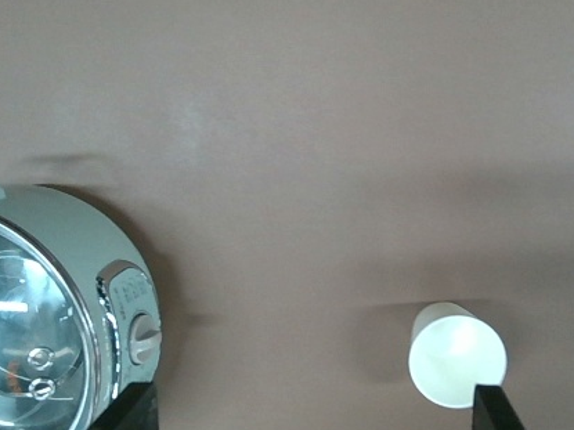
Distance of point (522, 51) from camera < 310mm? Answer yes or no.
no
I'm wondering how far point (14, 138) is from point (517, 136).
The distance from point (517, 136) to point (14, 138) is 471mm.
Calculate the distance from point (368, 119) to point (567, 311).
The vector from point (368, 119) to point (567, 311) has a length of 262mm.
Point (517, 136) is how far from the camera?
Point (517, 136) is at a depth of 472mm.
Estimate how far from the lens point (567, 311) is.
In camera coordinates, point (567, 311) has a depth of 481mm.
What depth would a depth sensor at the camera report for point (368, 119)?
The depth at point (368, 119) is 489mm.
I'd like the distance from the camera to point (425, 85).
The depth of point (425, 85) is 479mm.
